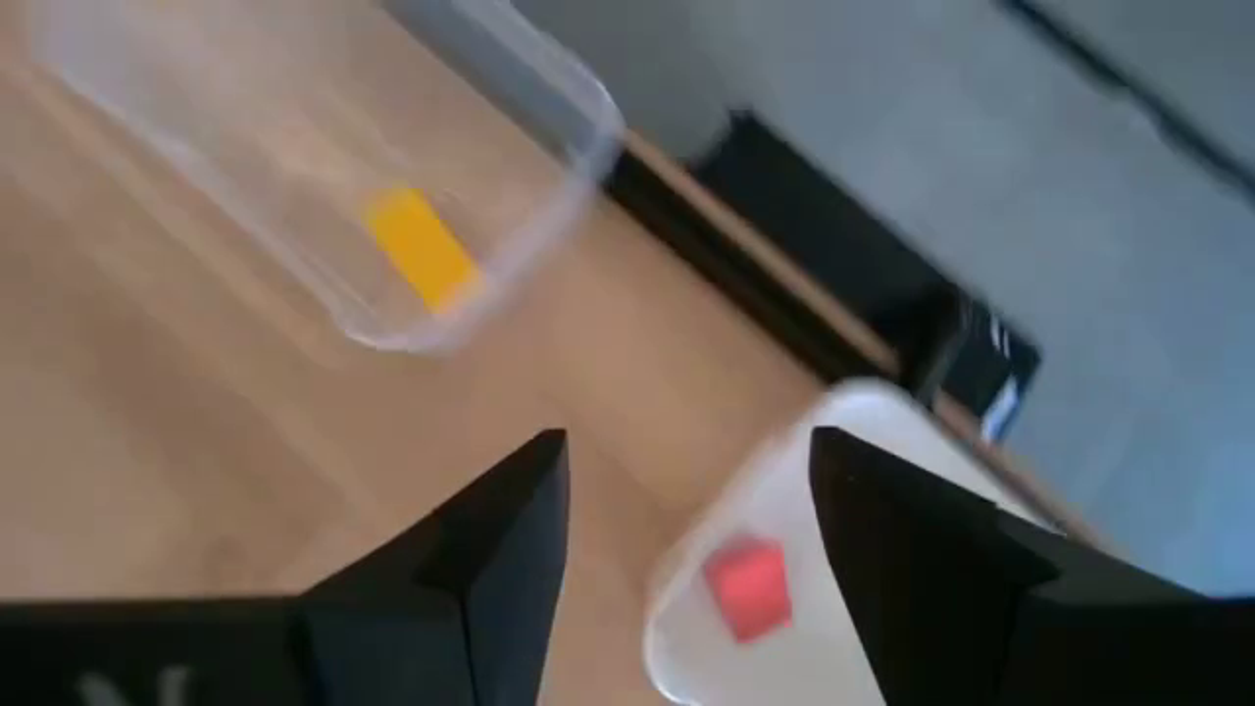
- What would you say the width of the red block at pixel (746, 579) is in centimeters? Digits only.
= 3.6
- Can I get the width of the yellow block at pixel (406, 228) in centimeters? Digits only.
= 2.8
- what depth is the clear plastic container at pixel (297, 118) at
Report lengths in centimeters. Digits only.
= 32.1
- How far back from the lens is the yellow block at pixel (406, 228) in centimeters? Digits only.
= 30.0
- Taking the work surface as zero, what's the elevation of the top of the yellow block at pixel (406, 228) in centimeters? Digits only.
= 1.9
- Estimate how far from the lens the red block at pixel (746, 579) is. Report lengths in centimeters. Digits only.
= 30.1
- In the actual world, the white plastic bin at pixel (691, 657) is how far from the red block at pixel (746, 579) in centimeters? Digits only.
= 4.5
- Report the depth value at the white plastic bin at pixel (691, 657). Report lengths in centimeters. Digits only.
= 29.9
